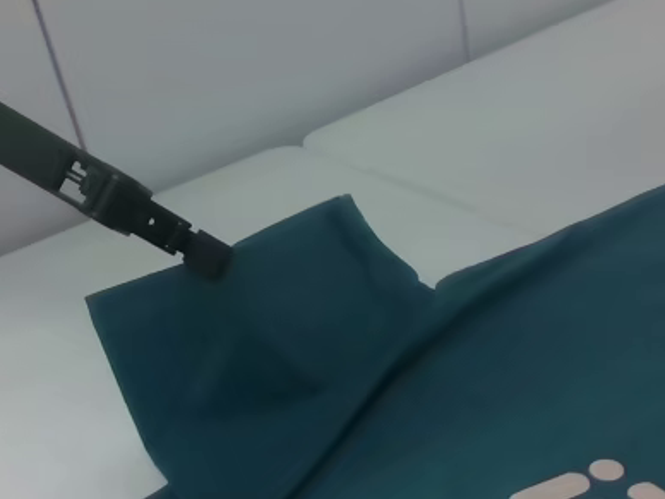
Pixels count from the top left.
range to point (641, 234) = 0.63 meters
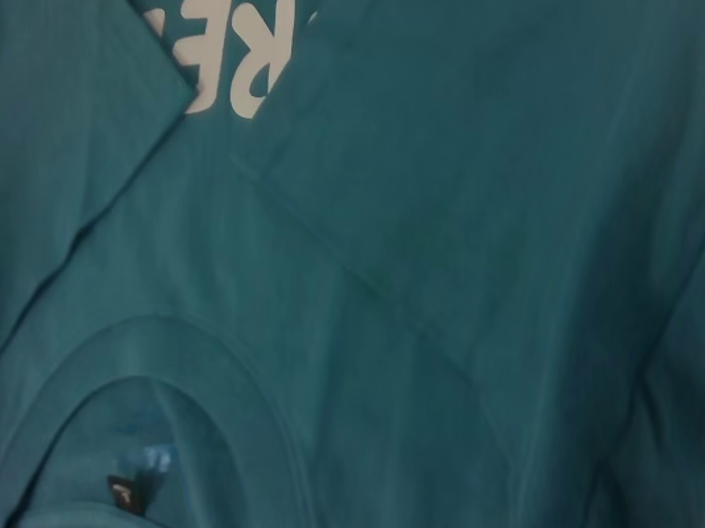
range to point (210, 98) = 0.33 meters
